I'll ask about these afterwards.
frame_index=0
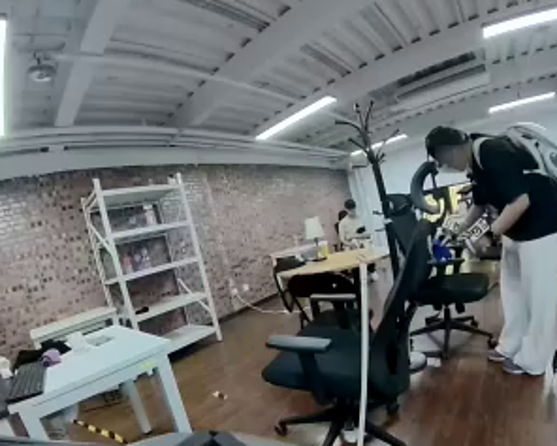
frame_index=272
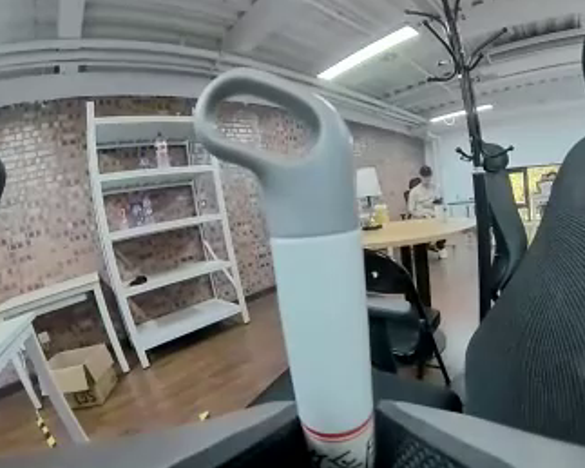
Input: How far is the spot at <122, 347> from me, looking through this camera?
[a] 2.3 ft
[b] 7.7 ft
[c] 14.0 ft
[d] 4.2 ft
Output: [b] 7.7 ft
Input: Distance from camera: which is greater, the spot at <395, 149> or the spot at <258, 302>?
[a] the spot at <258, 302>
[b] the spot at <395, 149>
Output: [b] the spot at <395, 149>
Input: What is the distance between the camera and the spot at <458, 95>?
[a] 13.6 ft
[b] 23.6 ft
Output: [a] 13.6 ft
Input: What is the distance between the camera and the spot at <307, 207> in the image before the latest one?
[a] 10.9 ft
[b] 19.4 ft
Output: [b] 19.4 ft
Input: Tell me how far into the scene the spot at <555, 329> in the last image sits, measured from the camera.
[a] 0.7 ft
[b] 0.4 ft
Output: [a] 0.7 ft
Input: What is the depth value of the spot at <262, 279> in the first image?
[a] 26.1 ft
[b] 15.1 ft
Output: [b] 15.1 ft
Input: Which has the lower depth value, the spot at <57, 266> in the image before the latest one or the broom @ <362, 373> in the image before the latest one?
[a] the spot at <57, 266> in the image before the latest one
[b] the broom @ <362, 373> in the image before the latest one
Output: [b] the broom @ <362, 373> in the image before the latest one
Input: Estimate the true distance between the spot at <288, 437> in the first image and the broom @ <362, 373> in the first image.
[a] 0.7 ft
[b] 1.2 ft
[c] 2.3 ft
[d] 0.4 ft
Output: [c] 2.3 ft
